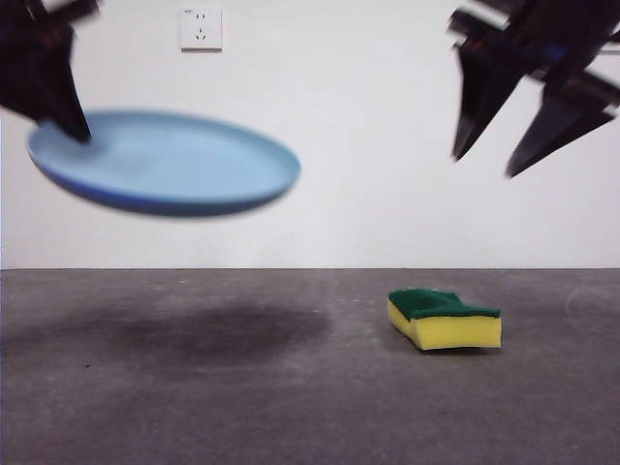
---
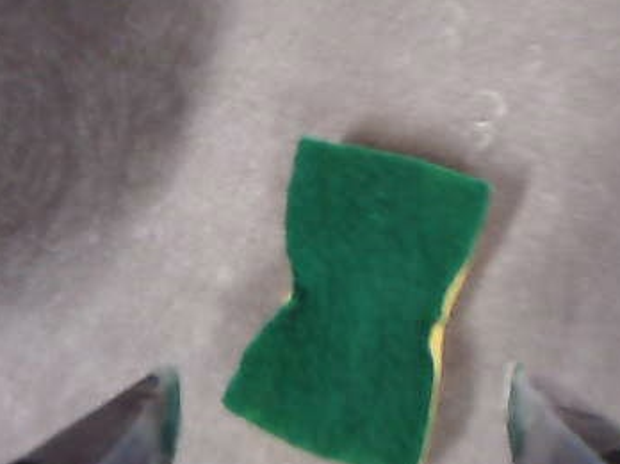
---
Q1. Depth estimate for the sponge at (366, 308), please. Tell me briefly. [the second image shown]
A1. Approximately 0.265 m.

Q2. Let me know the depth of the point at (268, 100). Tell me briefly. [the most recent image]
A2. Depth: 0.317 m.

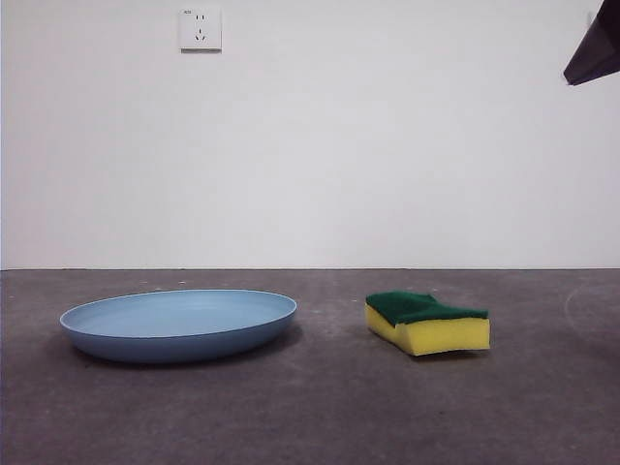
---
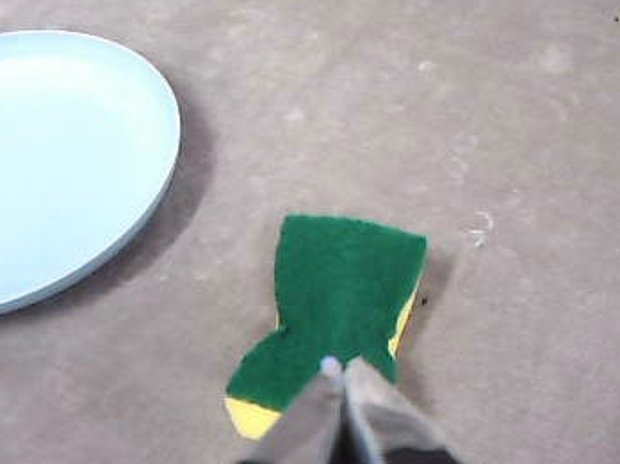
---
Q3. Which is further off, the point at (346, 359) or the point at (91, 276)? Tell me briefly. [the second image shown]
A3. The point at (91, 276) is further.

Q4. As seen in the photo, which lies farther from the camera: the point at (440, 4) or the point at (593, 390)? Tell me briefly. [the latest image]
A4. The point at (440, 4), I'd say.

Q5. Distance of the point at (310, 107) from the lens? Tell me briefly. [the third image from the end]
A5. 0.313 m.

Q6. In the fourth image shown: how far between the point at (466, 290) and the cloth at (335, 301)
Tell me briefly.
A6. ~0.074 m

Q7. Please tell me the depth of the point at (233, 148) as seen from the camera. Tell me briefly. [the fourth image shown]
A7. The camera is 0.450 m from the point at (233, 148).

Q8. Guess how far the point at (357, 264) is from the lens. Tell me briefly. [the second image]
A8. Estimated at 0.265 m.

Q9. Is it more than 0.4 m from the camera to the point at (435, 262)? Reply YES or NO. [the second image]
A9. NO.

